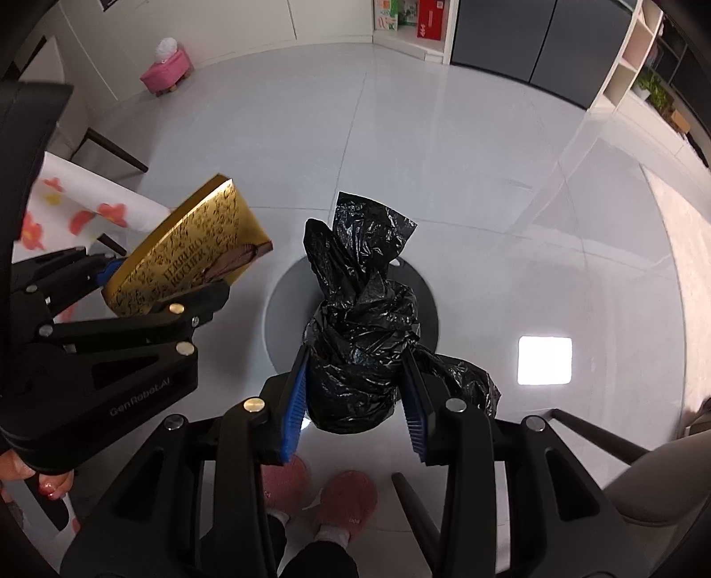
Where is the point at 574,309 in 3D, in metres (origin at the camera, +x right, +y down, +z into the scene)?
(0.598, 0.064, 0.567)

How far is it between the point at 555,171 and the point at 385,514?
1144mm

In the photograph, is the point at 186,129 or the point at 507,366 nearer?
the point at 507,366

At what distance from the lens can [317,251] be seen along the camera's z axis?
13.0 centimetres

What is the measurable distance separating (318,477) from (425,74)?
4.795ft

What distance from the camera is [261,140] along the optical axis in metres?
0.809

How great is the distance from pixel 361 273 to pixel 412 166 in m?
0.709

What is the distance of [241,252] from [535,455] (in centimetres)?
15.5

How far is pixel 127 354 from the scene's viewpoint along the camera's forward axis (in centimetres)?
6.1

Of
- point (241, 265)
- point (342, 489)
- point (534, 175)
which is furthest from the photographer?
point (534, 175)

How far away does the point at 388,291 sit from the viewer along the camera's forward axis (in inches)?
4.74

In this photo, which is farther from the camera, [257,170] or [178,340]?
[257,170]

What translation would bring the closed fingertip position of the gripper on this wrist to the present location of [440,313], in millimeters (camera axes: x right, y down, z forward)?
(192, 25, 465)

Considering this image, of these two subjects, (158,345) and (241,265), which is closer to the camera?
(158,345)

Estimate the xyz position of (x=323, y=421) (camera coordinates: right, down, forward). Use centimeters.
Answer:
(-1.4, 5.9, 10.8)

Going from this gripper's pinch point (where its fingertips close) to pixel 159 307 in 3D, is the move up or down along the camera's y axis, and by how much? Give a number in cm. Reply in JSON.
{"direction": "up", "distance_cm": 2.8}

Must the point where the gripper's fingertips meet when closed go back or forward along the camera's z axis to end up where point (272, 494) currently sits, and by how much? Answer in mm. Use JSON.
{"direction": "forward", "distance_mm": 304}

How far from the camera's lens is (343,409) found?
10.6 centimetres

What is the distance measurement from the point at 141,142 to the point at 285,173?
98.8 cm

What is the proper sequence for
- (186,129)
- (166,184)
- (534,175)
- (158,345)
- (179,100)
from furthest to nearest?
1. (179,100)
2. (186,129)
3. (166,184)
4. (534,175)
5. (158,345)

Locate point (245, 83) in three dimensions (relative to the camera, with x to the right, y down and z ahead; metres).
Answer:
(-0.523, -0.968, 0.971)

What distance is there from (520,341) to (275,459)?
0.653 metres

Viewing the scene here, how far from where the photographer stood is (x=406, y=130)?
77.9cm

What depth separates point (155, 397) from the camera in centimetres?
6.1

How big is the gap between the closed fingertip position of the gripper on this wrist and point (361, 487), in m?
0.517

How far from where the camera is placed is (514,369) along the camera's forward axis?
0.540 metres

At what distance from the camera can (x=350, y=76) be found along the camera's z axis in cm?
91.5
